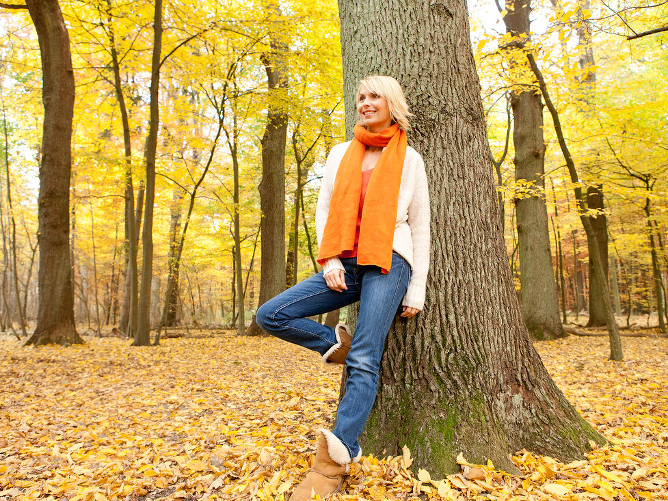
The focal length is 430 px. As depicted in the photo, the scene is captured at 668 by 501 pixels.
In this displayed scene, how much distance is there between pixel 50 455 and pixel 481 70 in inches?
332

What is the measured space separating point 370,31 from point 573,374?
15.1ft

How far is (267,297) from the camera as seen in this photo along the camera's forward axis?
34.8 ft

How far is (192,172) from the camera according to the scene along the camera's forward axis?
1162 cm

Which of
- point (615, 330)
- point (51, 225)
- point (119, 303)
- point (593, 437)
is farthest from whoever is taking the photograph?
point (119, 303)

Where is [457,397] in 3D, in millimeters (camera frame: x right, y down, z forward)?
(651, 776, 2249)

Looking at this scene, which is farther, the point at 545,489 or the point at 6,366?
the point at 6,366

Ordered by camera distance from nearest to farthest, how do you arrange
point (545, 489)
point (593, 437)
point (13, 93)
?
point (545, 489)
point (593, 437)
point (13, 93)

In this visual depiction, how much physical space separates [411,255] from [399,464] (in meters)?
1.05

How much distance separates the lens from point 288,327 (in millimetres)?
2216

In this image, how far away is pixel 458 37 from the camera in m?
2.63

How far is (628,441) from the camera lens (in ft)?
8.30

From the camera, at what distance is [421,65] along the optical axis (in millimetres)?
2517

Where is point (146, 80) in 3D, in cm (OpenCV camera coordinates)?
(-531, -481, 1228)

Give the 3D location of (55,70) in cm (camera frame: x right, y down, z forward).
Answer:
(-503, -325, 785)

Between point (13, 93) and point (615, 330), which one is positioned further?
point (13, 93)

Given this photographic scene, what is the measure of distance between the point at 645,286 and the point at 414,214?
75.6 ft

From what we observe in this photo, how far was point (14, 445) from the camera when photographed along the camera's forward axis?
2836 mm

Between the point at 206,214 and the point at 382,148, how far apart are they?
1320 centimetres

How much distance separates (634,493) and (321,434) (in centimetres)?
140

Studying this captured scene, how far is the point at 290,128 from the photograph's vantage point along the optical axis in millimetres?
12059

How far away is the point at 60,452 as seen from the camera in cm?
266

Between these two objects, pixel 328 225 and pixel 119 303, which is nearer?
pixel 328 225
